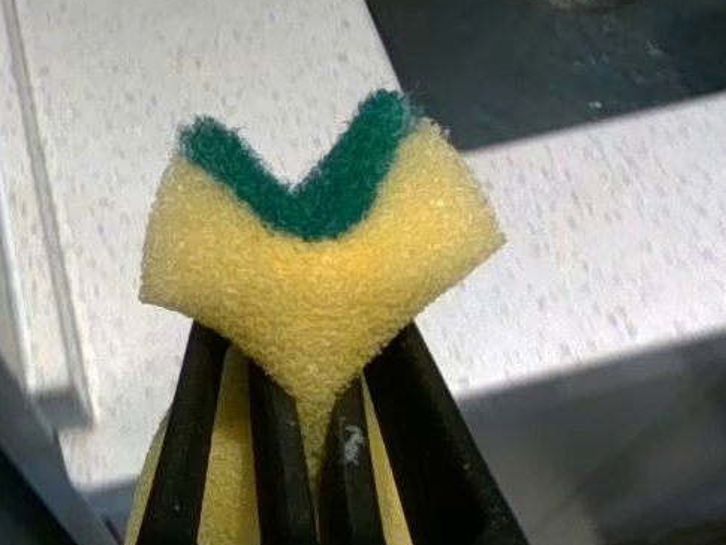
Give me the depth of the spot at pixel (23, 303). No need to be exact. About 32 cm.
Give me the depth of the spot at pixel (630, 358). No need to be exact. About 39 cm.
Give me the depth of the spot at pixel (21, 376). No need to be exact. About 30 cm.
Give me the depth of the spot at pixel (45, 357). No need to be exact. About 31 cm.
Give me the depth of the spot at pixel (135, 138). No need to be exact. About 41 cm.
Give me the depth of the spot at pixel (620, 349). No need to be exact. About 38 cm.
